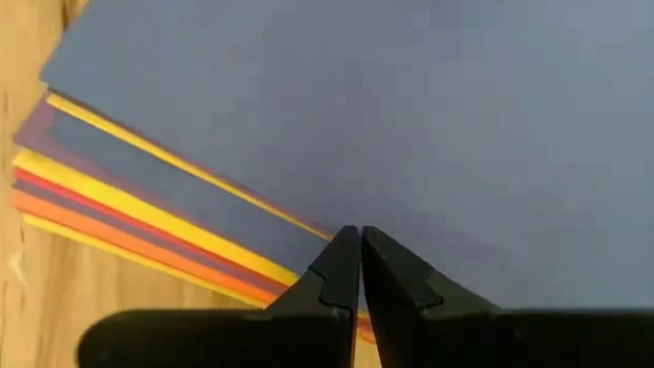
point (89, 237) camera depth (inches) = 4.4
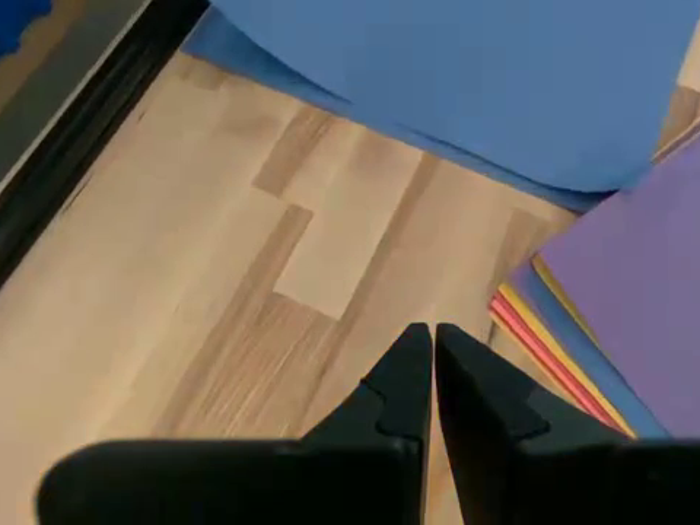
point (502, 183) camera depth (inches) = 11.4
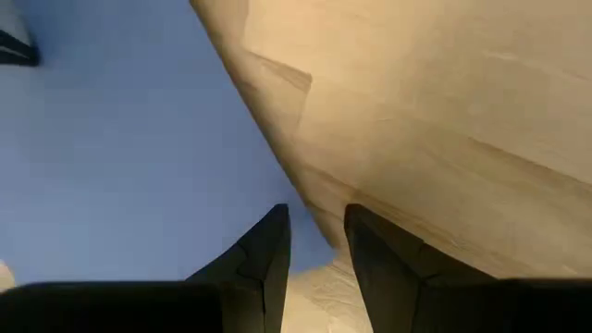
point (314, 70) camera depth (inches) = 3.6
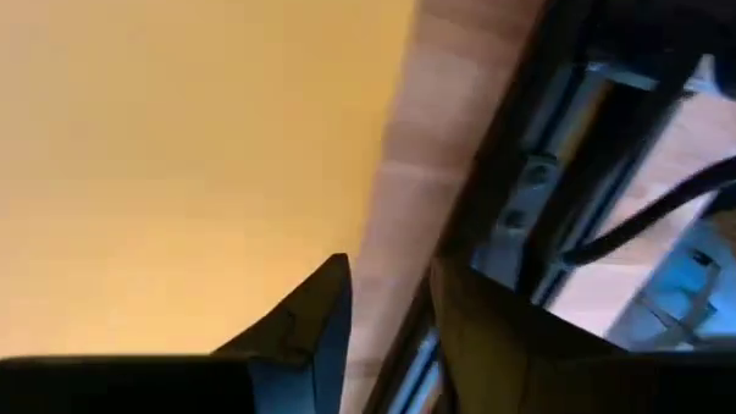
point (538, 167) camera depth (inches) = 6.2
